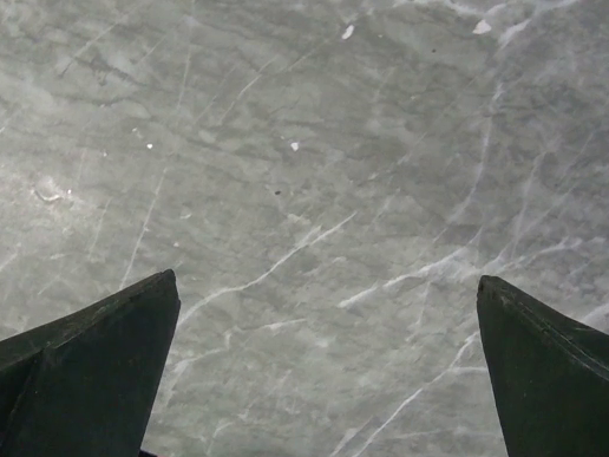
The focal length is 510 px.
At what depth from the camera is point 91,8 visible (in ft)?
0.890

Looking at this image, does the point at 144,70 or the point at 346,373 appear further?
the point at 346,373

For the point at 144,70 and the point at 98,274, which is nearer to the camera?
the point at 144,70

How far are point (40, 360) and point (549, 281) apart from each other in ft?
0.973

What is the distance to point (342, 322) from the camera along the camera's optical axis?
0.313 meters

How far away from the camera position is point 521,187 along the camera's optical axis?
0.971 ft

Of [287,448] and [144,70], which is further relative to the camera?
[287,448]

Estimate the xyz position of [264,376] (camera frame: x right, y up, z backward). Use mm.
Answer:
(-24, -91, -319)

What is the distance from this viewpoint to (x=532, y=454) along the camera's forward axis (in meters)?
0.102

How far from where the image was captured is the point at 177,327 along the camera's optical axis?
1.021ft

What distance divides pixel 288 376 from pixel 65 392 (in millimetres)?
236

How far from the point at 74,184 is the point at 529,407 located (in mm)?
263

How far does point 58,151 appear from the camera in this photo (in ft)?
0.942

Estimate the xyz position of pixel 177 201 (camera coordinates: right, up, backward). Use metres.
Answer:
(-0.071, 0.015, -0.294)

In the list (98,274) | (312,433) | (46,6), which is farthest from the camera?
(312,433)

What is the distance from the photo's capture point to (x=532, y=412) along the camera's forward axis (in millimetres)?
101

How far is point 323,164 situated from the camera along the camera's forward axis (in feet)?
0.954

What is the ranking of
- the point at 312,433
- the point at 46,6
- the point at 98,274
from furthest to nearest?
1. the point at 312,433
2. the point at 98,274
3. the point at 46,6

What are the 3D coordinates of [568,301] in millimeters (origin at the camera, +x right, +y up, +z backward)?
(168, -47, -313)

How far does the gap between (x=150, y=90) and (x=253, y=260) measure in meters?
0.109

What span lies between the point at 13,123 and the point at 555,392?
0.956ft

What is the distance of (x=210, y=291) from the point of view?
306 millimetres

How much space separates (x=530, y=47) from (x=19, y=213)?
0.985 ft
